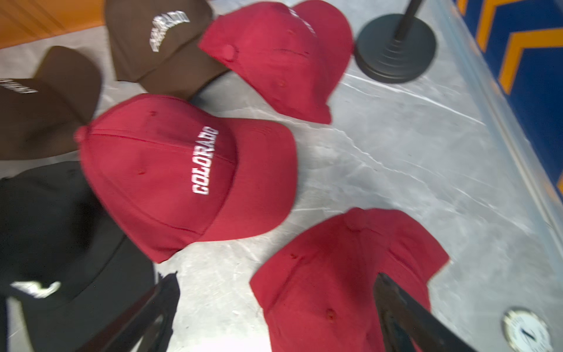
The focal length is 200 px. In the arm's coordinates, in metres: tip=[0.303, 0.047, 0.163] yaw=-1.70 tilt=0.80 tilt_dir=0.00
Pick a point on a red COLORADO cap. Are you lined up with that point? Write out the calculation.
Red COLORADO cap: at (190, 176)
Going straight down, the gripper lands at: (289, 265)
Gap right in the image ≈ -0.106 m
Gap up in the image ≈ 0.081 m
Image right, in the arm's axes = (cos(yaw), sin(yaw)) = (cos(-1.70), sin(-1.70)) = (-0.129, -0.992)
Image up, in the arm's axes = (-sin(yaw), cos(yaw)) = (0.992, -0.129)
Move = gap right * image right + gap up * image up = -0.106 * (-0.129, -0.992) + 0.081 * (0.992, -0.129) = (0.094, 0.095) m
Goal = tip + move = (0.303, 0.047) + (0.094, 0.095) = (0.397, 0.142) m
Distance to move = sqrt(0.094^2 + 0.095^2) = 0.134 m
Lined up (within 0.02 m)? 0.134 >= 0.02, so no
